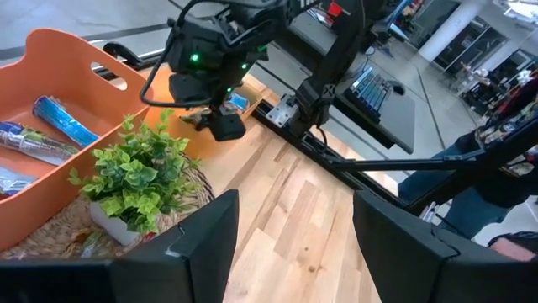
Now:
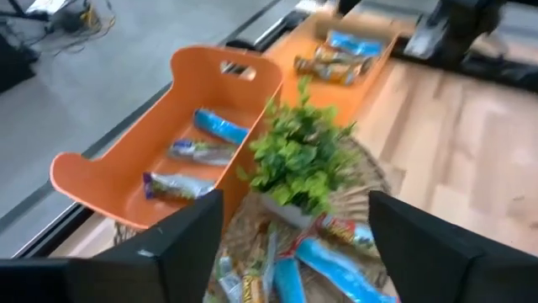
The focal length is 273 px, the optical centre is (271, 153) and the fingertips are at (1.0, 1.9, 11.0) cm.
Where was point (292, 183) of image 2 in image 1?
[126, 197]
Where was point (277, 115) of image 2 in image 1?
[133, 133]
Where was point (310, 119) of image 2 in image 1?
[162, 146]
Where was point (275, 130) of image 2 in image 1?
[125, 145]
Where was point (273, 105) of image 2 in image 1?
[131, 123]
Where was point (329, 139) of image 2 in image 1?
[172, 167]
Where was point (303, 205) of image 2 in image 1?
[130, 221]
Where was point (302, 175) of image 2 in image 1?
[137, 192]
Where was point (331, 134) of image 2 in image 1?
[176, 163]
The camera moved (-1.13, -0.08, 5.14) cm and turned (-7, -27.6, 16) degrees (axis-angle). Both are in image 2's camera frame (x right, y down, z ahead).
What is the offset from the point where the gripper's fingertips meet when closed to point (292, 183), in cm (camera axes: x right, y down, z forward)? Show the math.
In image 1: (126, 197)
Lens distortion: small, but there's too little parallax to triangulate reliably
Depth ≈ 25.6 cm
Right of the camera = (x − centre x) × depth / focal length = (292 − 271) × 25.6 / 273 = 2.0 cm
Down from the camera = (y − centre y) × depth / focal length = (183 − 153) × 25.6 / 273 = 2.8 cm
From the fingertips = (right, down, depth) − fingertips = (2.0, 2.8, 25.6) − (1.0, 1.9, 11.0) = (1.0, 0.9, 14.6) cm
Between the fingers? no
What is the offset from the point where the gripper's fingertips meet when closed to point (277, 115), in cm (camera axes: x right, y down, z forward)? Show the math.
In image 1: (133, 133)
Lens distortion: small
Corrected for the turn = (133, 133) rotated by (7, 27.6, -16) degrees = (268, 121)
Shift in x = 268 − 277 = -9 px, too small to triangulate
Depth ≈ 27.8 cm
Right of the camera = (x − centre x) × depth / focal length = (277 − 271) × 27.8 / 273 = 0.6 cm
Down from the camera = (y − centre y) × depth / focal length = (115 − 153) × 27.8 / 273 = -3.9 cm
From the fingertips = (right, down, depth) − fingertips = (0.6, -3.9, 27.8) − (1.0, 1.9, 11.0) = (-0.4, -5.8, 16.8) cm
Between the fingers? no
